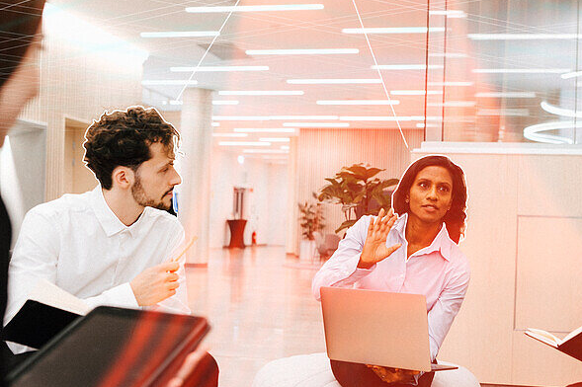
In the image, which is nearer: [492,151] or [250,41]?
[492,151]

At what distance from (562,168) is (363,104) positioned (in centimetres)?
800

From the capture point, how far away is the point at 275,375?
227cm

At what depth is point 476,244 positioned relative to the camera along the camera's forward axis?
3.12 metres

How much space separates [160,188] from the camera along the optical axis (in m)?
2.30

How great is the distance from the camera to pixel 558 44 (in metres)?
3.33

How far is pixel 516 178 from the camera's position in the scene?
3.10 meters

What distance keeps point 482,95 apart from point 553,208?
0.75 m

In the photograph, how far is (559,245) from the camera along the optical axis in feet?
9.89

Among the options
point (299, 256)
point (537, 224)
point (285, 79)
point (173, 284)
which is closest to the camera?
point (173, 284)

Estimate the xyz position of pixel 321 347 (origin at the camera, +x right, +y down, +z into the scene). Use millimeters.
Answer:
(199, 991, 4227)

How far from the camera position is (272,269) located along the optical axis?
1042 centimetres

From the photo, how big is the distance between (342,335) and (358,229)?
0.64 metres

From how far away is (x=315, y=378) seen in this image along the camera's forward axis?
2.19 m

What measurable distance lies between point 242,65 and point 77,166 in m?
5.30

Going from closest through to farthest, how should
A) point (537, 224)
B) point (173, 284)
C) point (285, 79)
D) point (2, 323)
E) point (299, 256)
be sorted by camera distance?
point (2, 323)
point (173, 284)
point (537, 224)
point (285, 79)
point (299, 256)

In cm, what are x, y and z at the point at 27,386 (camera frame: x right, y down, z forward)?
(-35, 26, 93)

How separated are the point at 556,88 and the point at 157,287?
2.31 m

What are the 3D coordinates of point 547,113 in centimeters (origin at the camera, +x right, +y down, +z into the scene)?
(130, -41, 326)

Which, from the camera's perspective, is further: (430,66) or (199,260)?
(199,260)

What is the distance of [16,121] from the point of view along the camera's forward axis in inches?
30.0

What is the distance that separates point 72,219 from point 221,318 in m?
3.27

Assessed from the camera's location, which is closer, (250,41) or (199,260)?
(250,41)
